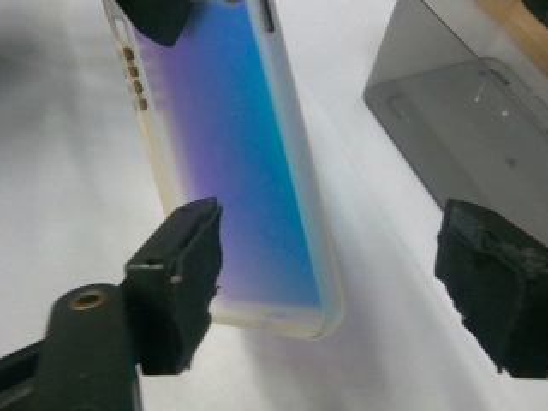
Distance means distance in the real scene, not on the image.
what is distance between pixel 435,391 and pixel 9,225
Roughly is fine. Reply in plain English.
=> My estimate is 27 cm.
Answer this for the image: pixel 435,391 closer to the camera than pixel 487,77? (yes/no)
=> Yes
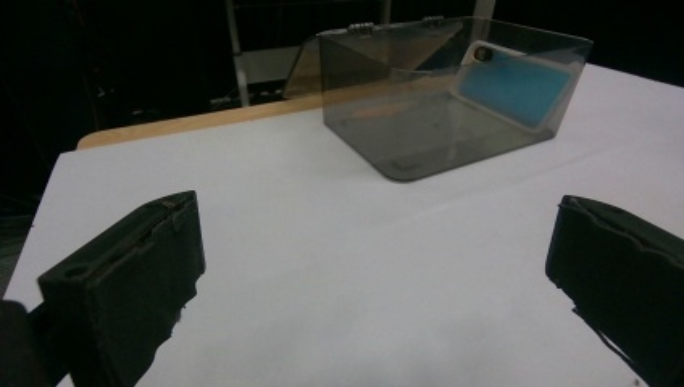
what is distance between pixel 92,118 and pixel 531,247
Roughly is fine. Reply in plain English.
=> My estimate is 146 cm.
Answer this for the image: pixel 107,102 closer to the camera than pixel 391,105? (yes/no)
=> No
